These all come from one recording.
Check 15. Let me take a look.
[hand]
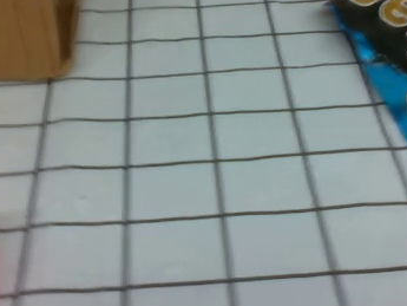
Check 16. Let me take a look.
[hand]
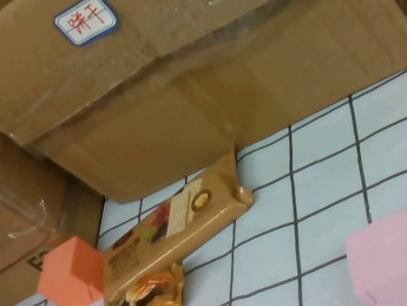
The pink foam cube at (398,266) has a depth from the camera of 32.8 cm.
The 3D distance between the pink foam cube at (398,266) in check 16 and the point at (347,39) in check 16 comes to 16.2 cm.
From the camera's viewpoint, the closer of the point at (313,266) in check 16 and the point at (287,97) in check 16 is the point at (313,266) in check 16.
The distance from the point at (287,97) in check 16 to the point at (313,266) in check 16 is 12.1 cm.
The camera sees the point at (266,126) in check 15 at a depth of 42.1 cm.
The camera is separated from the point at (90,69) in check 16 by 45.7 cm.
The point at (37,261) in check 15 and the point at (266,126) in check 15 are 15.4 cm apart.
